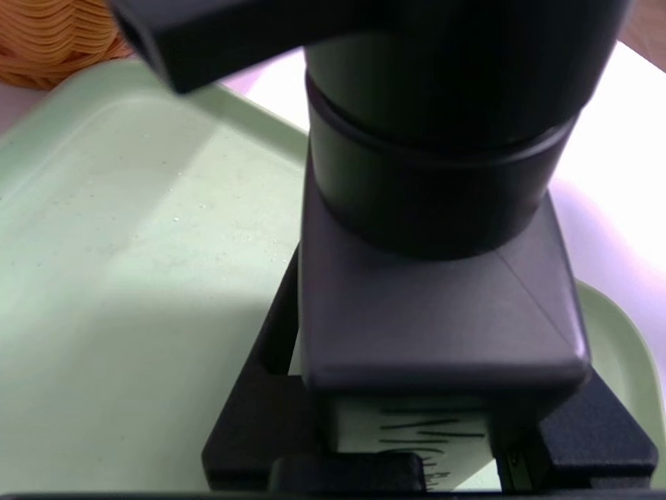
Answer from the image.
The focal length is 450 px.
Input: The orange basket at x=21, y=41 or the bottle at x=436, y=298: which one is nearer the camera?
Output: The bottle is nearer the lens.
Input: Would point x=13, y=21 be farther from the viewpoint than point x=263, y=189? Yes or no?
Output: No.
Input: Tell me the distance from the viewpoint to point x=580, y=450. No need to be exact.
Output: The camera is 7 centimeters from point x=580, y=450.
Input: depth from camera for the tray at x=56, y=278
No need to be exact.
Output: It's roughly 13 centimeters from the lens.
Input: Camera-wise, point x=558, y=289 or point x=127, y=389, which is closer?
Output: Point x=558, y=289, I think.
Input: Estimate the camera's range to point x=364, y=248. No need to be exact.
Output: I'd say 6 centimeters.
